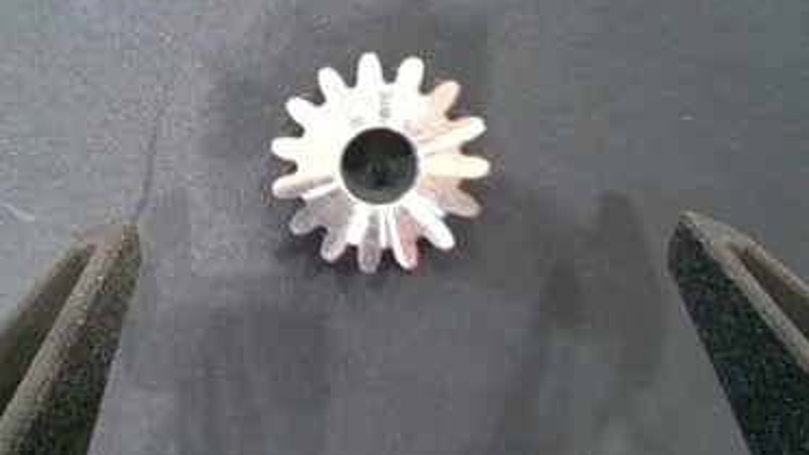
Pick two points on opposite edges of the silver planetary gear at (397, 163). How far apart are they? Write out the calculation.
Physical size ≈ 3.8 cm
Opposite edges: (296, 163), (488, 163)
Size in the image = 488 - 296 = 192 px
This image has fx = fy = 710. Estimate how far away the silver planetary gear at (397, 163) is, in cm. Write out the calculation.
Distance = focal length × physical size / size in the image = 710 × 3.8 / 192 = 14.1 cm
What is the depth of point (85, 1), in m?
0.153
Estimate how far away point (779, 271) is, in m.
0.104
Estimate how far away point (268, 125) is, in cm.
16.0
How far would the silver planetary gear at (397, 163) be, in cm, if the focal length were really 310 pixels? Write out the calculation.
Distance = focal length × physical size / size in the image = 310 × 3.8 / 192 = 6.1 cm
